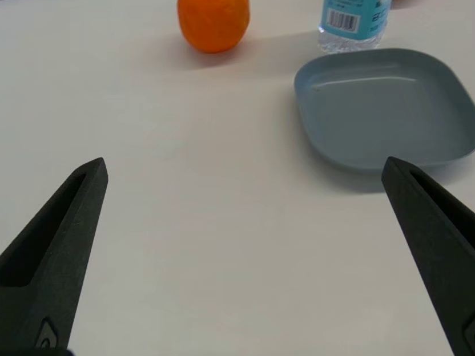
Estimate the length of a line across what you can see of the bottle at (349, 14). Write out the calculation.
True span ≈ 5.9 cm
Edges: (322, 14), (387, 14)
Span in pixels = 387 - 322 = 65 px
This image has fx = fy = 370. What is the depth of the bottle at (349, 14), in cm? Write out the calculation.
Depth = focal length * true span / span in pixels = 370 * 5.9 / 65 = 33.6 cm
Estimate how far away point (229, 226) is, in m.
0.270
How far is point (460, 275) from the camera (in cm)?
8.4
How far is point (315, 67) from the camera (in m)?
0.336
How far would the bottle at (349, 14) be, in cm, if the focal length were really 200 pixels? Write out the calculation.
Depth = focal length * true span / span in pixels = 200 * 5.9 / 65 = 18.2 cm
